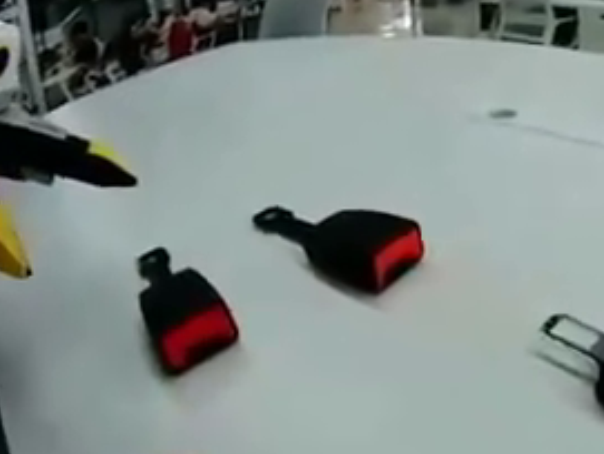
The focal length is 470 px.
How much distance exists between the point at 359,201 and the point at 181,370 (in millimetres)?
228

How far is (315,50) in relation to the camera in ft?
4.38

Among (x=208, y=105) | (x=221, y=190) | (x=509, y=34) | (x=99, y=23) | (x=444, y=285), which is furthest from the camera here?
(x=99, y=23)

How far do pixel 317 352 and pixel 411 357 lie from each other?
2.13 inches

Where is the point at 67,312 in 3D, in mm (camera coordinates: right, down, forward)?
(-205, 65, 364)

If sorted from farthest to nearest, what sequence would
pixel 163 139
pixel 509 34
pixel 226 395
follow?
pixel 509 34, pixel 163 139, pixel 226 395

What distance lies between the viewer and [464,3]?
4.90m

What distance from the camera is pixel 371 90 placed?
0.80 metres

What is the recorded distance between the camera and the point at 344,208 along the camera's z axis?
42.0 cm

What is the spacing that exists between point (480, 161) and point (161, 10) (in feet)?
20.54

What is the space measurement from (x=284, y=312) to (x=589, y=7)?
2.93 metres

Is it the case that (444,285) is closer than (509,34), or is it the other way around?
(444,285)

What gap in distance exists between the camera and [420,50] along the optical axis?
1.12 meters

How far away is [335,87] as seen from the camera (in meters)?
0.85

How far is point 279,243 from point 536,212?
21.2cm

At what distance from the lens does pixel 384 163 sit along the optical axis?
49.5 centimetres

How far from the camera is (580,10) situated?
90.19 inches

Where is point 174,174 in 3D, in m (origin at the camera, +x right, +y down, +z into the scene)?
(-0.167, -0.068, 0.598)

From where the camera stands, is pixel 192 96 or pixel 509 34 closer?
pixel 192 96

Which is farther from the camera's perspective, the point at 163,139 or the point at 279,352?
the point at 163,139

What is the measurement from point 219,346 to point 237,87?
2.759 feet

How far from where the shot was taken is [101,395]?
0.887 feet

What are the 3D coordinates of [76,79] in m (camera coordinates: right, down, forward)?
(-2.212, -1.387, 3.972)
